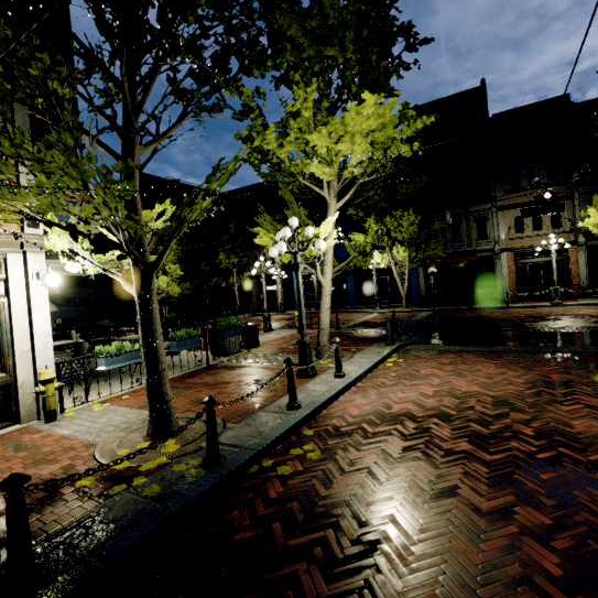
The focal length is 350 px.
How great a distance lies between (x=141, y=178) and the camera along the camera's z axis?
104 feet

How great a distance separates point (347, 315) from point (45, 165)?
2076 cm

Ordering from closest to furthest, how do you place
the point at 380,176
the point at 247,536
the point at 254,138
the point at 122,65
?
the point at 247,536, the point at 122,65, the point at 254,138, the point at 380,176

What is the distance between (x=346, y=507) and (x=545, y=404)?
4.11 meters

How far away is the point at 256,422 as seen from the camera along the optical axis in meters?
5.69

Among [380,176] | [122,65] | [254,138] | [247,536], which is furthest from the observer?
[380,176]

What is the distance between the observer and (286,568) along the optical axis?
2.90 meters

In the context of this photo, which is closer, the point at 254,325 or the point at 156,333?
the point at 156,333

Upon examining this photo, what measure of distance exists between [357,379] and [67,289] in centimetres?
2466

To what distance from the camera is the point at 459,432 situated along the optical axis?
503cm

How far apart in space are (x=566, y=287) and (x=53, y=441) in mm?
25855

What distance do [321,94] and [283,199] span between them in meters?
26.0

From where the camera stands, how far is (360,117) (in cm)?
755

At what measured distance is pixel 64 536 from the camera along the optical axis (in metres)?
3.32

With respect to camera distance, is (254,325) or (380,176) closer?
(380,176)

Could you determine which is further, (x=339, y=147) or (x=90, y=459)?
(x=339, y=147)

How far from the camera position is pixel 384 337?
1338cm

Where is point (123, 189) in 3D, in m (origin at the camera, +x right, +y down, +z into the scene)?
(-2.06, -1.29, 4.11)

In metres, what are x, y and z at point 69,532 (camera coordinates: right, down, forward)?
(-2.14, 2.17, 3.37)

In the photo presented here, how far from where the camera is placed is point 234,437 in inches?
204

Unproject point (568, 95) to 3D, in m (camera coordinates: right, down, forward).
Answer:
(16.16, -12.21, 20.62)

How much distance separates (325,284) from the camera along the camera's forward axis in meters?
9.79

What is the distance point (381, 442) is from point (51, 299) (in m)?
9.16
